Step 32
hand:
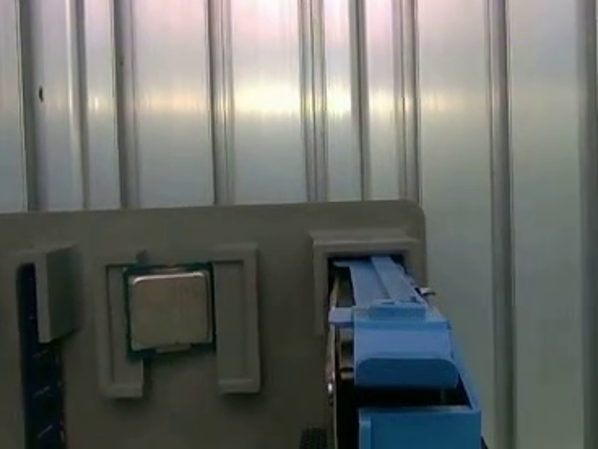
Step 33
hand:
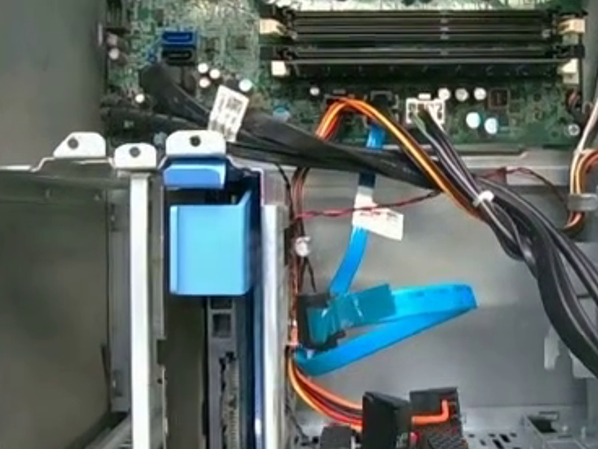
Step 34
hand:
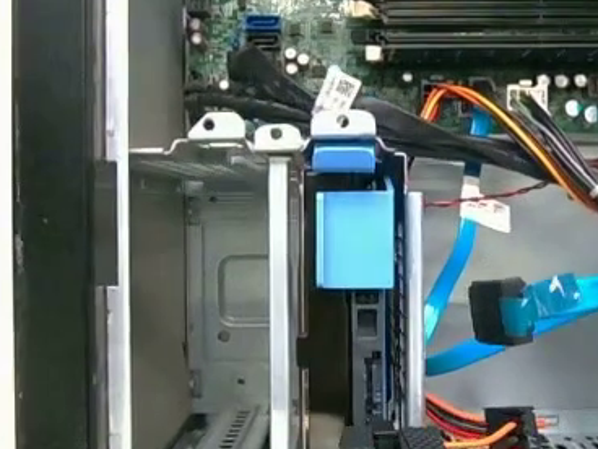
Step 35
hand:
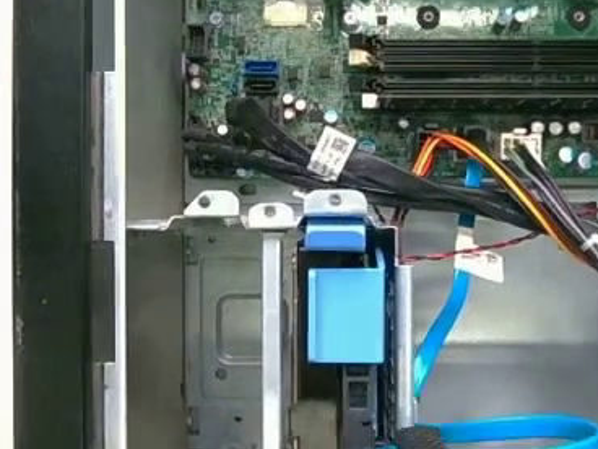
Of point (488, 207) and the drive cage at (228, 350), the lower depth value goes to point (488, 207).
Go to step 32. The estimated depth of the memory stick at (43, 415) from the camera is twenty-six centimetres.
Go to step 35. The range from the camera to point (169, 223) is nineteen centimetres.
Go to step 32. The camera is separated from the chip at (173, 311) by twenty-seven centimetres.
